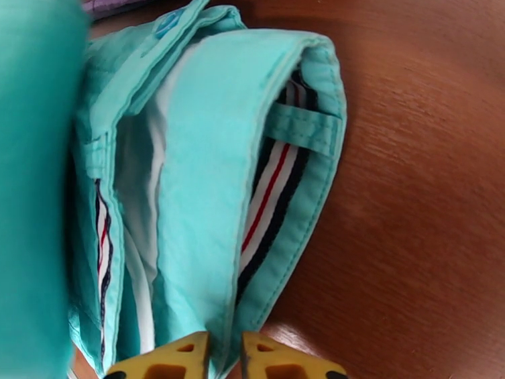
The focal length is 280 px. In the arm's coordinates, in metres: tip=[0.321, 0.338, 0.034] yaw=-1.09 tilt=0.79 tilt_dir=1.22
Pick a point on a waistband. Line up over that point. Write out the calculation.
Waistband: at (216, 172)
Where the gripper would land: (237, 334)
Offset right in the picture ≈ 0.006 m (measured parallel to the ground, though from here the point appears left of the landing spot)
Offset up in the picture ≈ 0.052 m
Picture right, in the arm's axes = (cos(yaw), sin(yaw)) = (cos(-1.09), sin(-1.09)) = (0.462, -0.887)
Picture up, in the arm's axes = (-sin(yaw), cos(yaw)) = (0.887, 0.462)
Move = offset right × picture right + offset up × picture up = 0.006 × (0.462, -0.887) + 0.052 × (0.887, 0.462) = (0.049, 0.019) m
Goal = tip + move = (0.321, 0.338) + (0.049, 0.019) = (0.370, 0.357) m
Length of the move = √(0.049² + 0.019²) = 0.053 m
Lined up to begin with (within 0.02 m)? 0.053 ≥ 0.02, so no
